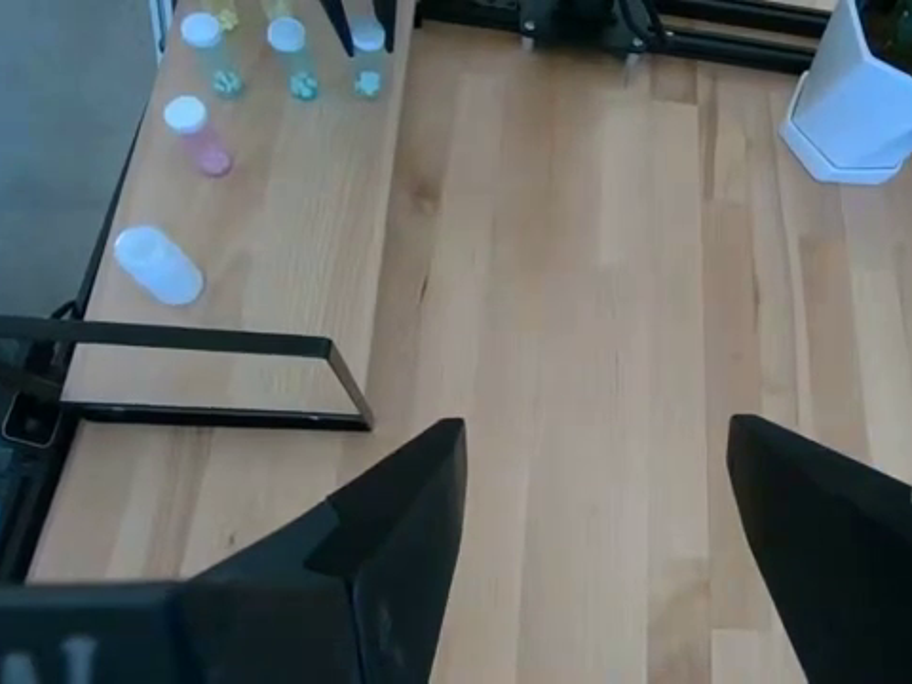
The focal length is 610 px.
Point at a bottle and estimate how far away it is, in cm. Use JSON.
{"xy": [189, 124], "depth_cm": 41.4}
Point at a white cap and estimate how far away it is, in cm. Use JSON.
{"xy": [200, 38], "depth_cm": 44.0}
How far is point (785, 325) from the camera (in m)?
0.541
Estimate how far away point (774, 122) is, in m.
0.618
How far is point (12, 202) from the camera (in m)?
1.372
